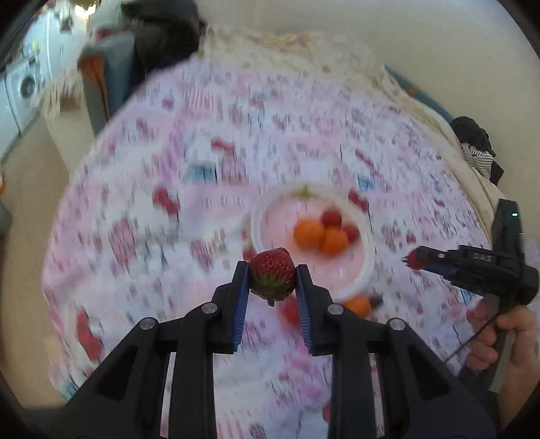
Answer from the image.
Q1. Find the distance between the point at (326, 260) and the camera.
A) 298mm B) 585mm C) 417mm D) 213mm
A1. A

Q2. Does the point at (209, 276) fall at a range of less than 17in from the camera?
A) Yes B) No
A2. A

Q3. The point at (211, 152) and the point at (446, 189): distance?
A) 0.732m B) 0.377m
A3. A

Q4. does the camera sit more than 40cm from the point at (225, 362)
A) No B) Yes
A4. A

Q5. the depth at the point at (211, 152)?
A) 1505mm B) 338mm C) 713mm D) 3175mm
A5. B

